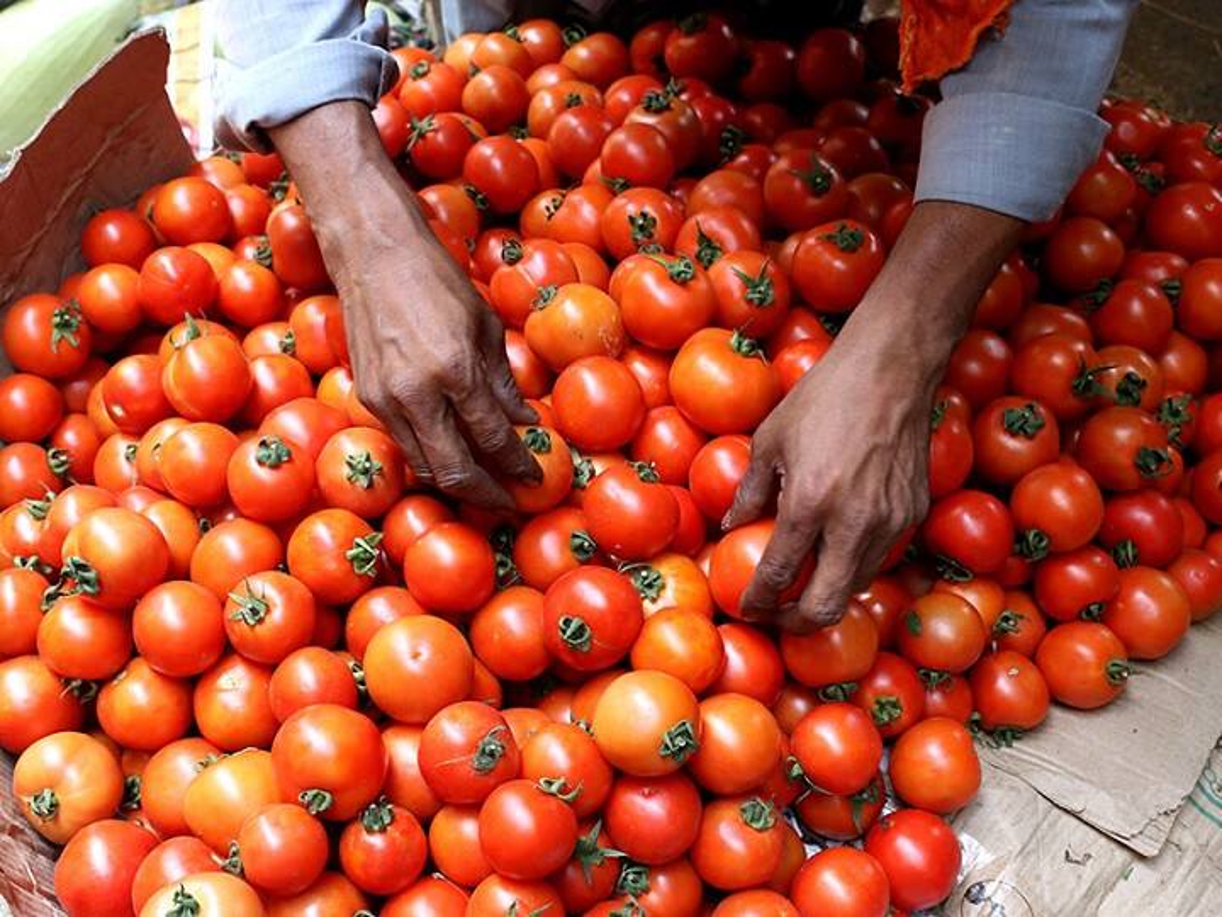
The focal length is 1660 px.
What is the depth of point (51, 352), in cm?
127.9
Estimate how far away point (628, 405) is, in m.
1.156
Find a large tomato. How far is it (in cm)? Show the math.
Pixel: (647, 724)
Edges: (594, 714), (700, 734)
Apparent span = sqrt((700 - 594)^2 + (734 - 714)^2) = 108 px
Real span ≈ 6.5 cm
Depth = focal length * real span / apparent span = 1660 * 6.5 / 108 = 99.9 cm
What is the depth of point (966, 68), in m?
1.153
